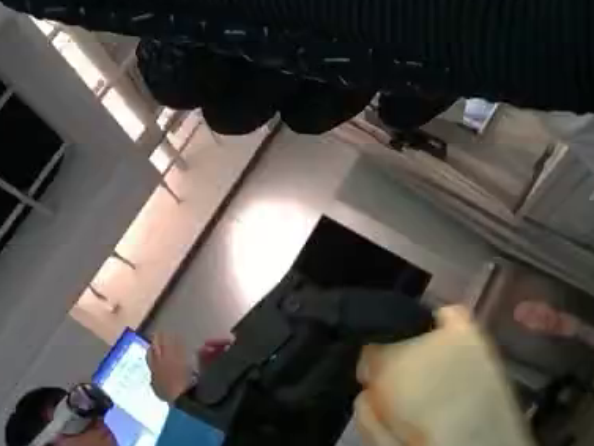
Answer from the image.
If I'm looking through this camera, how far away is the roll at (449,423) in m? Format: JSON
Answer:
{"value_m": 0.180}
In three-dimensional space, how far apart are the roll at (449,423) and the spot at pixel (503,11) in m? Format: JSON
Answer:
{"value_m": 0.139}
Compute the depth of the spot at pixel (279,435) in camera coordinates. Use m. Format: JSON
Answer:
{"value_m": 0.211}
